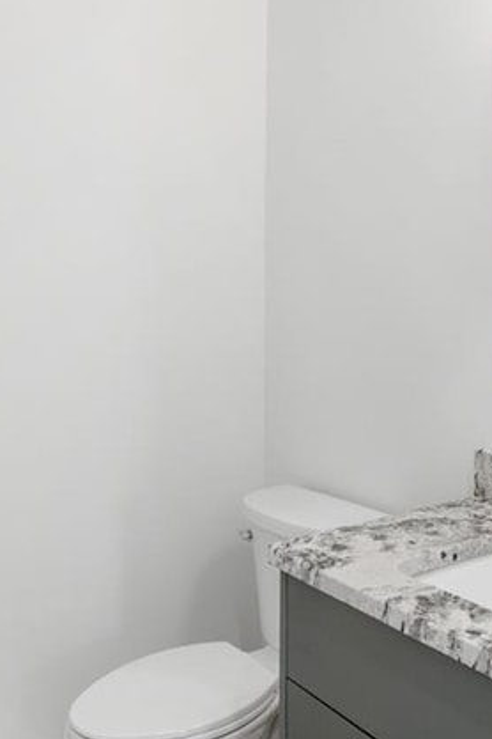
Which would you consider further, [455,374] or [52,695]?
[52,695]

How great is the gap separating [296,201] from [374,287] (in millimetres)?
418

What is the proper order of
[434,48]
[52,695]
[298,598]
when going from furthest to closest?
[52,695] → [434,48] → [298,598]

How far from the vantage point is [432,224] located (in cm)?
185

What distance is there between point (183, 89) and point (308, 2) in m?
0.42

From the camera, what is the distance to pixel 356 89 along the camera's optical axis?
6.70 feet

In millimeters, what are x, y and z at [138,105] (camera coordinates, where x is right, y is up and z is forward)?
(-279, 703, 2184)

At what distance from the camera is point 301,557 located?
1349 millimetres

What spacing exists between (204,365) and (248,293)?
25 centimetres

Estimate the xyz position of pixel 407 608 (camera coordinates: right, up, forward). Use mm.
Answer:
(219, -313, 1134)

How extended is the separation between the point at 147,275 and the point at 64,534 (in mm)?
687

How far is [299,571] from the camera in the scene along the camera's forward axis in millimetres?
1333

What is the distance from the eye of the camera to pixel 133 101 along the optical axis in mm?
2175

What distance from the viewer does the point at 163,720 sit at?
5.73ft

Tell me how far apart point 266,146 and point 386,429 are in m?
0.94

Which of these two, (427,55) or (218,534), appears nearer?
(427,55)

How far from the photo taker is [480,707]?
3.43ft

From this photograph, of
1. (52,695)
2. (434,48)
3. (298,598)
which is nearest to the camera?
(298,598)

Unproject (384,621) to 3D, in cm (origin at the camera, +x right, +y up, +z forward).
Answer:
(19, -34, 117)

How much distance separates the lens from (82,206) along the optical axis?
6.99ft

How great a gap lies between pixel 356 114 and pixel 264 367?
0.80 metres

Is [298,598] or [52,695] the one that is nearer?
[298,598]

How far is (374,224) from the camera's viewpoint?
202cm
